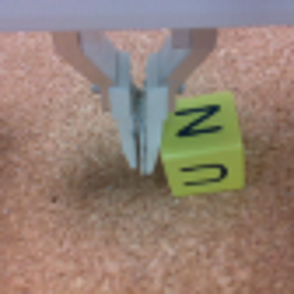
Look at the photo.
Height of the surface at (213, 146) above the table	3.5cm.
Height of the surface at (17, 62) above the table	0.0cm.
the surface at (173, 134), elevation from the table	3.4cm.
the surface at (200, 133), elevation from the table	3.5cm.
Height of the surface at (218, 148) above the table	3.5cm.
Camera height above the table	16.0cm.
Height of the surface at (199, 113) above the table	3.6cm.
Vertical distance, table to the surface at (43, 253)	0.0cm.
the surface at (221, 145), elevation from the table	3.5cm.
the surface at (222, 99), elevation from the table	3.7cm.
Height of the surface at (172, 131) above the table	3.4cm.
